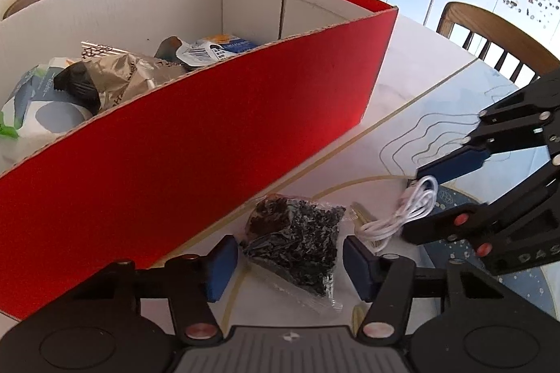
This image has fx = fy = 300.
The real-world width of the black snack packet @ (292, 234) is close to 5 centimeters.
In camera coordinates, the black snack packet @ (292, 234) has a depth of 14 centimeters.
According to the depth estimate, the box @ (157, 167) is 11 centimeters from the camera.
